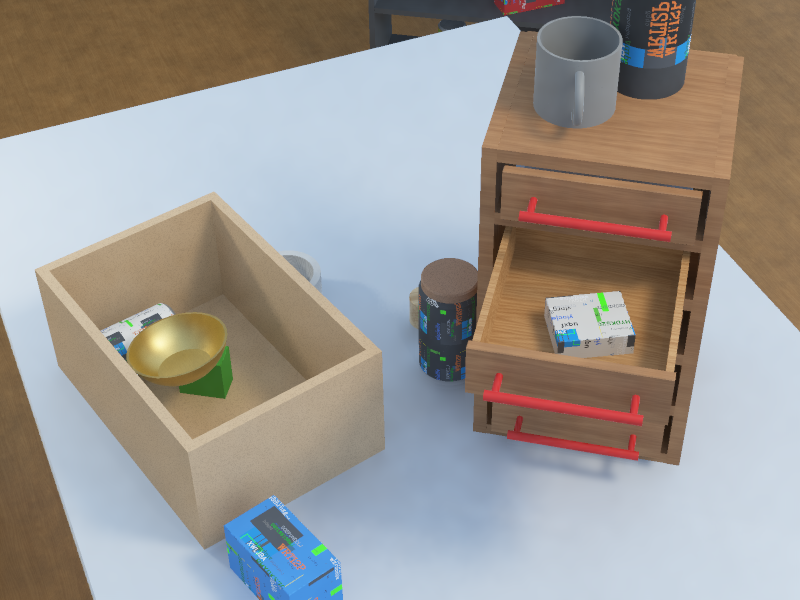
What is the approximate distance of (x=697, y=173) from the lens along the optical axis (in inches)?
57.63

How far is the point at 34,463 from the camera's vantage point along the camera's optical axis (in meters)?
2.764

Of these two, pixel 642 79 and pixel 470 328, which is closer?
pixel 642 79

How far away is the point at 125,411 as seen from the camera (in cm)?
170.1

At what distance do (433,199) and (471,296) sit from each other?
402 millimetres

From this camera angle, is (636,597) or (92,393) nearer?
(636,597)

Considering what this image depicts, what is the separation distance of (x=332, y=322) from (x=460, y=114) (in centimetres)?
70.2

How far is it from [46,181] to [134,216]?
0.171 metres

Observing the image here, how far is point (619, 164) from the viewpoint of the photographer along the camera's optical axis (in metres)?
1.477

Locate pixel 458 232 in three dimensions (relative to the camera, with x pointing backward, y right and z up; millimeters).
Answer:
(-2088, 85, 99)

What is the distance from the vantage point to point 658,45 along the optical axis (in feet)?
4.973

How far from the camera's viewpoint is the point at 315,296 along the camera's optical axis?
1.736 meters

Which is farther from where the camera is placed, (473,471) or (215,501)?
(473,471)

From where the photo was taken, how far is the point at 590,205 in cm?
150.4

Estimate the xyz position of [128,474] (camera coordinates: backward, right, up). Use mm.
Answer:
(-1753, -333, -214)

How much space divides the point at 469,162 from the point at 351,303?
365mm

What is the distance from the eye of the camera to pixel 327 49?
383.9 cm
